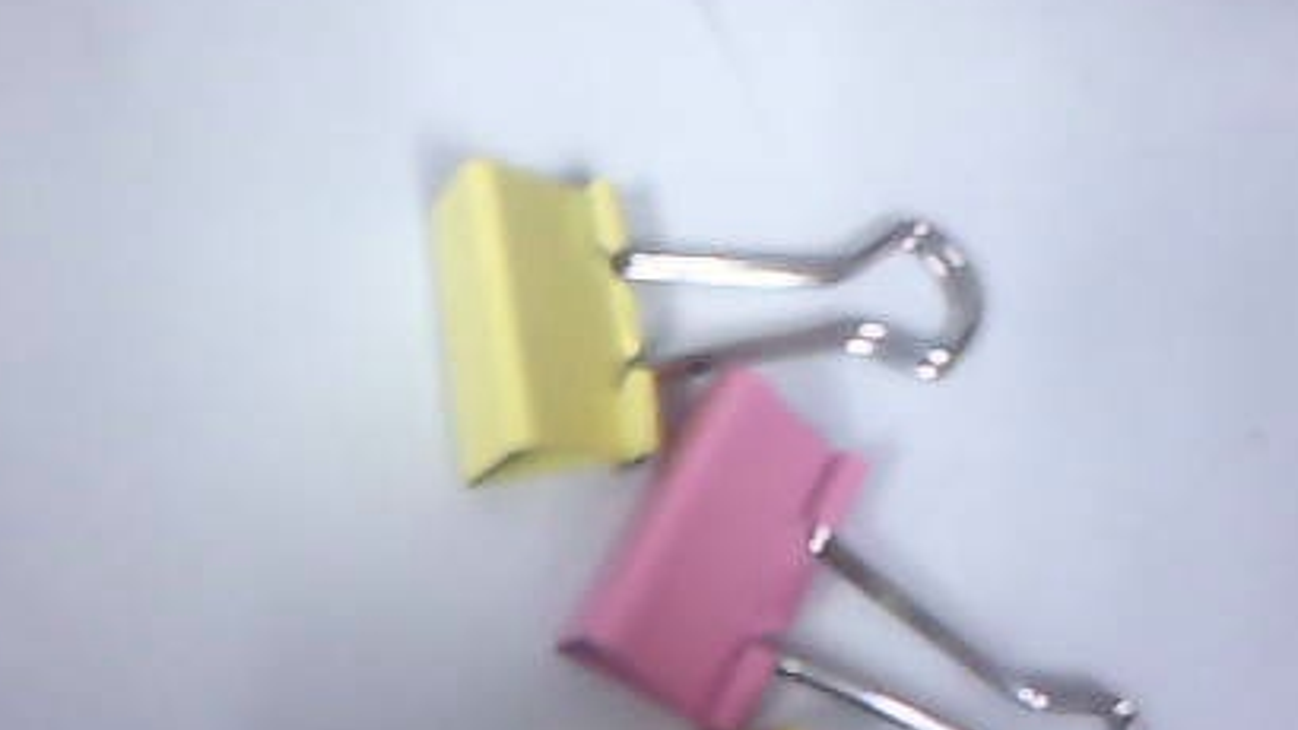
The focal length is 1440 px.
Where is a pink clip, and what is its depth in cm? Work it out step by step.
Position in the image: (683, 617)
Endpoints: (647, 694), (801, 424)
Span in pixels = sqrt((801 - 647)**2 + (694 - 424)**2) = 311 px
Real span ~ 2.5 cm
Distance = focal length * real span / span in pixels = 1440 * 2.5 / 311 = 11.6 cm
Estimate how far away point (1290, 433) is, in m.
0.131
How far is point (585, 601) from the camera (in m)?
0.112
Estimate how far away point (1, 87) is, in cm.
12.1
